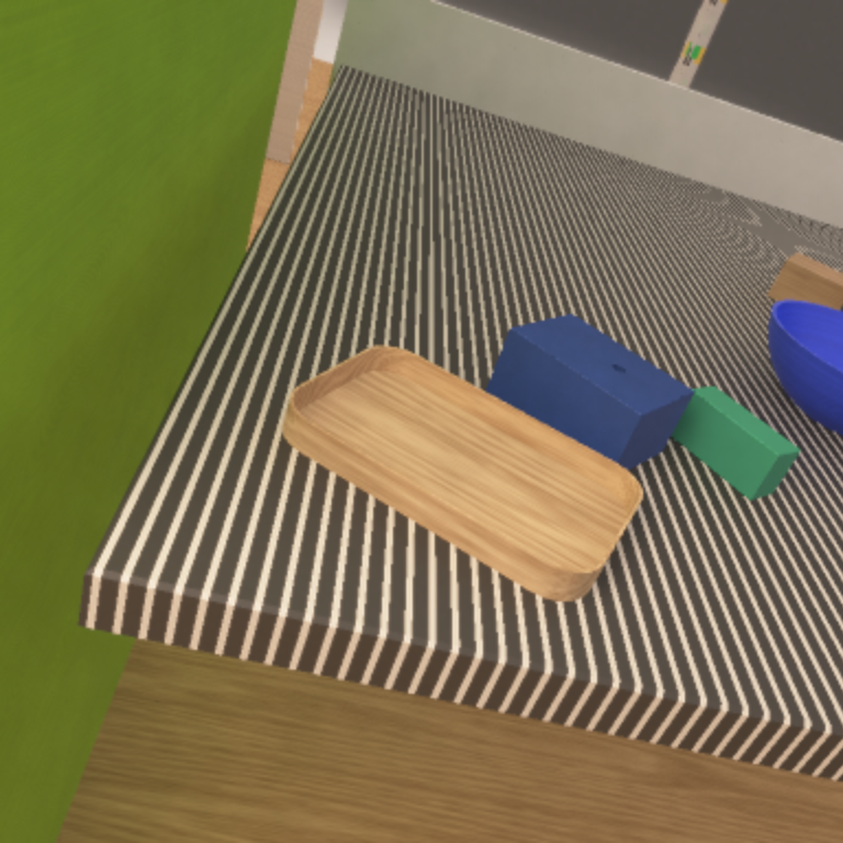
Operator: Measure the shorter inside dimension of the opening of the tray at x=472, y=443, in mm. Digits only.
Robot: 101
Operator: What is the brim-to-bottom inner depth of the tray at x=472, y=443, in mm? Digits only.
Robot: 15
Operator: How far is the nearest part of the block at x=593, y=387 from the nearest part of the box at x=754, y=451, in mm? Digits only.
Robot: 22
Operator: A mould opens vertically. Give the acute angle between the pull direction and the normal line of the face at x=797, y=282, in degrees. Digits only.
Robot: 89
